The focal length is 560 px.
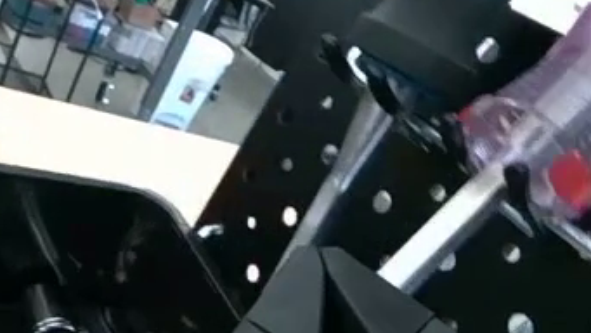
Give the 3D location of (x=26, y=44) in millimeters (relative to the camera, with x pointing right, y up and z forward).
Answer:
(-1281, 582, 2617)

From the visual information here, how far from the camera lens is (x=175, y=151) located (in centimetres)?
114.2

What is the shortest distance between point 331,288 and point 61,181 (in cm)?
13.5

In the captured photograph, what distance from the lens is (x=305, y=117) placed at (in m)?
0.191

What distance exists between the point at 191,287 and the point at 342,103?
0.275 ft

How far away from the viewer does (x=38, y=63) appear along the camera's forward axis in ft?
8.792

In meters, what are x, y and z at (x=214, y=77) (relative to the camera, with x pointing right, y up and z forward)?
(-0.469, 0.507, 3.200)

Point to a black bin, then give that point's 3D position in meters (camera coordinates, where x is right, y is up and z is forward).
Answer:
(4, 280), at (-0.100, -0.039, 0.187)

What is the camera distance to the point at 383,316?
75 mm

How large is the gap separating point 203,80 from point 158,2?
0.486 metres

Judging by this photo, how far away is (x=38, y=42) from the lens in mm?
2645

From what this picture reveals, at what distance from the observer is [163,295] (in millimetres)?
205

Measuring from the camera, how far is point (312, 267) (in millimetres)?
93

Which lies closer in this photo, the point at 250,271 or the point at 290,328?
the point at 290,328

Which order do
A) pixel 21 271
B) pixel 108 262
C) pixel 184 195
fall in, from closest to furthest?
pixel 21 271 → pixel 108 262 → pixel 184 195

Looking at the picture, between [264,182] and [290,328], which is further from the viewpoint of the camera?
[264,182]

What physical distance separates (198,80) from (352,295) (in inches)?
124.76

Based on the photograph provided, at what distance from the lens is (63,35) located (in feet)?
8.784
